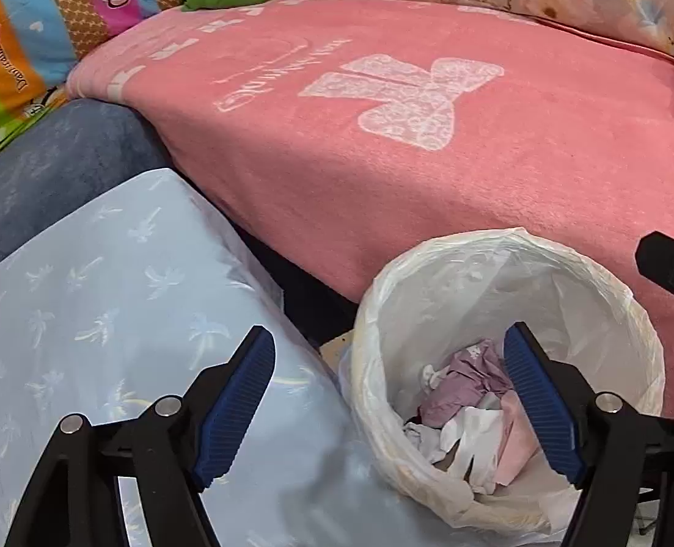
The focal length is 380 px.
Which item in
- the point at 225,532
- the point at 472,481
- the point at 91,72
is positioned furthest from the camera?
the point at 91,72

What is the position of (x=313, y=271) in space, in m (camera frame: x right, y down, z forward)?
(-0.033, -0.003, 0.531)

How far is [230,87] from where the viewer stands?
0.48m

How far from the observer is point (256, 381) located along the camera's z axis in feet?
0.35

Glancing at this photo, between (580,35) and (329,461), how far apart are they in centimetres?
90.6

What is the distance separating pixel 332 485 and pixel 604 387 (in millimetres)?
250

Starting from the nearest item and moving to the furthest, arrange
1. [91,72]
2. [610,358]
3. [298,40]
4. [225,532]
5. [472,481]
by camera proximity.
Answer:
1. [225,532]
2. [610,358]
3. [472,481]
4. [298,40]
5. [91,72]

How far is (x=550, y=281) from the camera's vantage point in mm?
311

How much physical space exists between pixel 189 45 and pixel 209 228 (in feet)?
1.77

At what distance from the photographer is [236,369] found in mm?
98

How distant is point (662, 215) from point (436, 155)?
246 mm

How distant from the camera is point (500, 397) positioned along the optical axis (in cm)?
39.5

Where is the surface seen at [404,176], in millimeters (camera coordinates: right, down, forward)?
(64, -93, 348)

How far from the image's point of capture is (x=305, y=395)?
0.26 m

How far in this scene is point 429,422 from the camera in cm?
39.3

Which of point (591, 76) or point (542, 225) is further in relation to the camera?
point (591, 76)

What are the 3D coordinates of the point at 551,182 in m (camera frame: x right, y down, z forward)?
(0.205, -0.084, 0.312)

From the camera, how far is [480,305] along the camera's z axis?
0.37 metres

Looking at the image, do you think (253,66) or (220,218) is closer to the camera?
(220,218)

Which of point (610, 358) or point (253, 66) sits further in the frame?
point (253, 66)

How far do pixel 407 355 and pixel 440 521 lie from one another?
224 mm

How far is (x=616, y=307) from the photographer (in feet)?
0.83

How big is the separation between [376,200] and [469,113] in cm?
15.9
